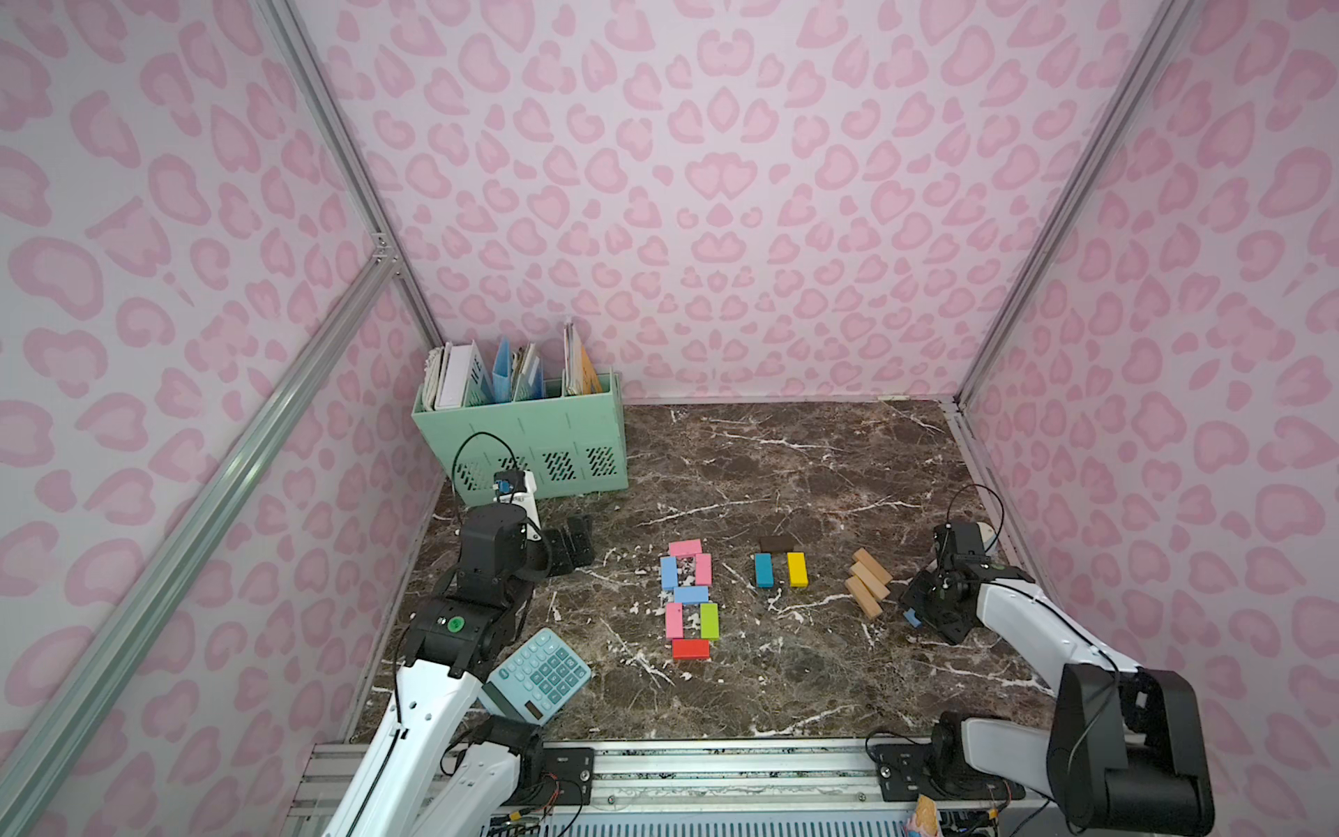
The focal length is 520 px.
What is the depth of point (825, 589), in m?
0.939
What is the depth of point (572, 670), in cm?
84.0
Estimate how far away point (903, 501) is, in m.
1.061
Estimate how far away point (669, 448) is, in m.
1.154
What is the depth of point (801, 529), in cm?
101.9
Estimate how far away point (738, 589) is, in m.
0.939
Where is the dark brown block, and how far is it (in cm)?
(769, 543), 99.3 cm
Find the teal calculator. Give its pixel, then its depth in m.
(537, 681), 0.820 m
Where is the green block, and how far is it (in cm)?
(709, 614), 90.3 cm
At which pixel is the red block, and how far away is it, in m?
(686, 649), 0.867 m
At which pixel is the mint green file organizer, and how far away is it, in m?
(573, 443), 0.954 m
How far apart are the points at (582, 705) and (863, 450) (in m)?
0.753
